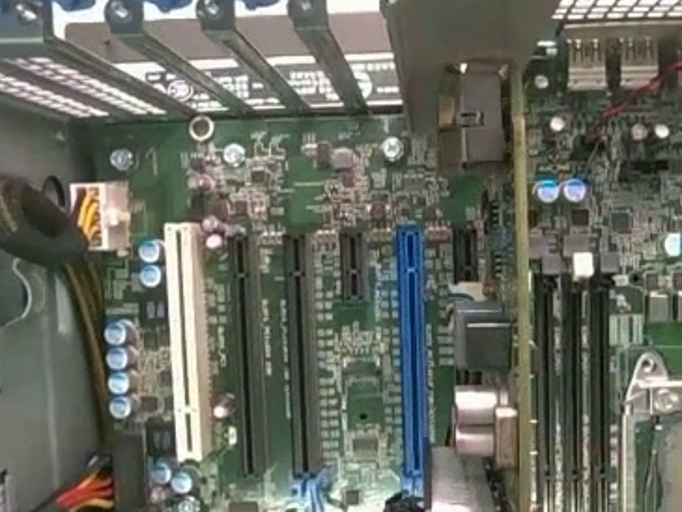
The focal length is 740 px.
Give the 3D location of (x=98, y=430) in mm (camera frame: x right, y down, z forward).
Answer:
(-91, 66, 286)

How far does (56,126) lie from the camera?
27.2 cm

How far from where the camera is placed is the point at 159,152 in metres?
0.283

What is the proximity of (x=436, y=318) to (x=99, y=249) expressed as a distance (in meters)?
0.120

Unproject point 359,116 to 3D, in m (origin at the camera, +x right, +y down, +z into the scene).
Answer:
(0.007, -0.051, 0.273)

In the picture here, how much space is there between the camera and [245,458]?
27.1 centimetres

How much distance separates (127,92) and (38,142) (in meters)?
0.047

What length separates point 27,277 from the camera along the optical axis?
24.2 cm

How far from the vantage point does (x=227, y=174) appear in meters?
0.280

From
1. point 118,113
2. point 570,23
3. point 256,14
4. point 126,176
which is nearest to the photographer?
point 256,14

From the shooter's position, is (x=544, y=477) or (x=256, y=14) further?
(x=544, y=477)

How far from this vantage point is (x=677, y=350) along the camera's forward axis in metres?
0.259

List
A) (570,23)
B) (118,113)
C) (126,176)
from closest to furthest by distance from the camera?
(570,23) → (118,113) → (126,176)

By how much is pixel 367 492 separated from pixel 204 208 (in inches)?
4.82

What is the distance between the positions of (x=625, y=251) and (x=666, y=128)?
0.151 feet

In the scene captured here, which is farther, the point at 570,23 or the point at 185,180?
the point at 185,180

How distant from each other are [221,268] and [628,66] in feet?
0.530

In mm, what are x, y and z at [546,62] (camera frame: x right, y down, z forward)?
(72, -68, 256)

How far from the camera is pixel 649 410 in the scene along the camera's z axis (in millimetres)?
259

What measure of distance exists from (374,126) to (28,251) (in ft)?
0.402

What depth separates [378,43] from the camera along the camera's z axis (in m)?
0.188

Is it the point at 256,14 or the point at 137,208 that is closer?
the point at 256,14

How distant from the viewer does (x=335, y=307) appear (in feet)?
0.902
